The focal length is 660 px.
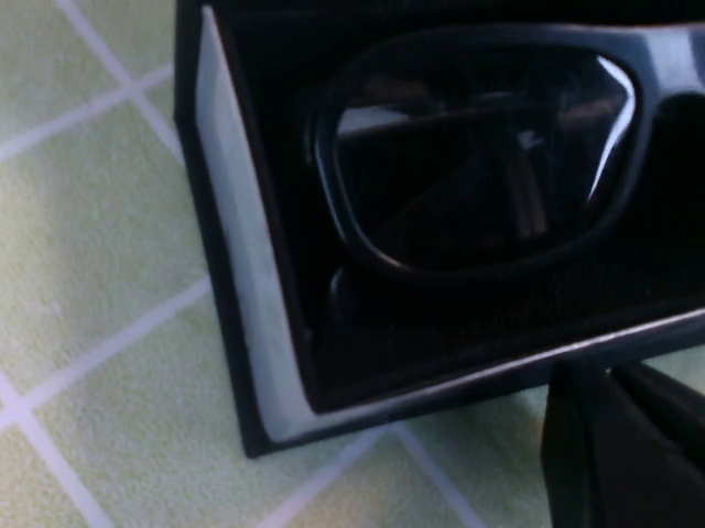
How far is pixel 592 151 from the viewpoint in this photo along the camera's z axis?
116 millimetres

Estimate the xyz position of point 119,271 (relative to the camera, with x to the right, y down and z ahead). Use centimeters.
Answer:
(-4.5, 0.0, 13.1)

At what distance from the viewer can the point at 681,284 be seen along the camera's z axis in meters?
0.112

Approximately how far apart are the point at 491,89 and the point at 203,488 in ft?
0.285

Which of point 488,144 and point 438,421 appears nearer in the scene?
point 488,144

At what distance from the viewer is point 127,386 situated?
0.124 metres

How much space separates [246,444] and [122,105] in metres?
0.077

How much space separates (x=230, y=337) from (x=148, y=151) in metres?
0.045

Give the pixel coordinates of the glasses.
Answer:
[486, 164]

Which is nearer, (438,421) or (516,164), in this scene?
(516,164)

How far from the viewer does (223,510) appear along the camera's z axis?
120 mm

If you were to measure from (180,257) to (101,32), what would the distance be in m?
0.056

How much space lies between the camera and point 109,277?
130 mm

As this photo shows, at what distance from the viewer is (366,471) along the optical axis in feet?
0.420

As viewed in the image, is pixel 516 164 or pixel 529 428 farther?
pixel 529 428

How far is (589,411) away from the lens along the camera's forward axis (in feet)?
0.304

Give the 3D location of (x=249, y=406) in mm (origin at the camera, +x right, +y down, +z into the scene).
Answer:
(-19, 25, 125)

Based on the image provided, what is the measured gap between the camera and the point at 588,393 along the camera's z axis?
0.098 meters
